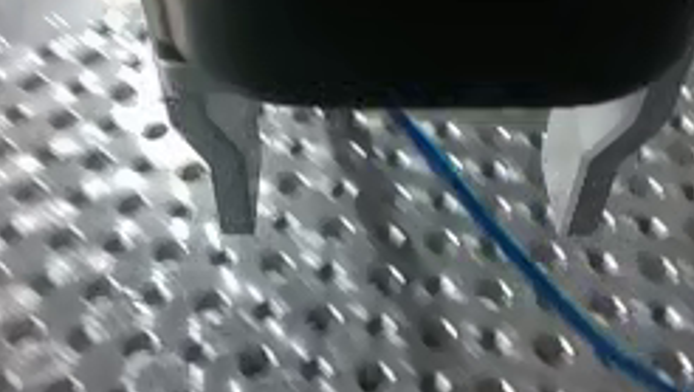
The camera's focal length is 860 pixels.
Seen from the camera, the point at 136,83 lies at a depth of 10.5 in.
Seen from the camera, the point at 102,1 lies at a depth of 11.5 in.
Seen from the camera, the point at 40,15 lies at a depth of 11.3 in.
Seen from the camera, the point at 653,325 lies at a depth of 8.6 in.
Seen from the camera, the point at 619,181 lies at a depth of 9.8 in.
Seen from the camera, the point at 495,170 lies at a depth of 9.8 in.
